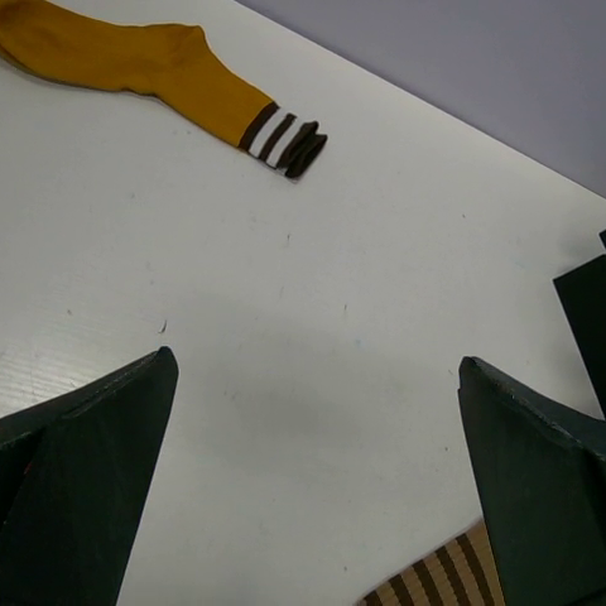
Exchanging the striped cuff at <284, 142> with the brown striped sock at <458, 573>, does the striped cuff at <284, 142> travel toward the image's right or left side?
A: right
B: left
A
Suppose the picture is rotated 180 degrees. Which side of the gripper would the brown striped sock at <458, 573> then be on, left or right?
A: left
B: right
A
